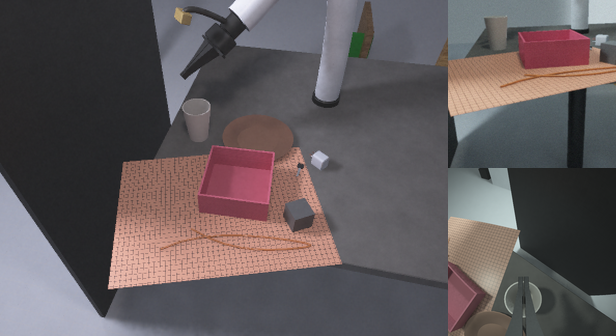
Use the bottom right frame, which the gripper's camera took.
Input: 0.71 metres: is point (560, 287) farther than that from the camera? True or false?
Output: false
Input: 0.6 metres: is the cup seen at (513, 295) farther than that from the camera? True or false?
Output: false
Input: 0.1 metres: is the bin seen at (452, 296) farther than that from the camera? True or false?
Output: true
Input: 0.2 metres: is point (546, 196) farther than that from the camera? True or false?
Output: true
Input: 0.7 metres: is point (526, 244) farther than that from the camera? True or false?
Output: true
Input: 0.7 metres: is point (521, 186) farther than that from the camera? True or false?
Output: false
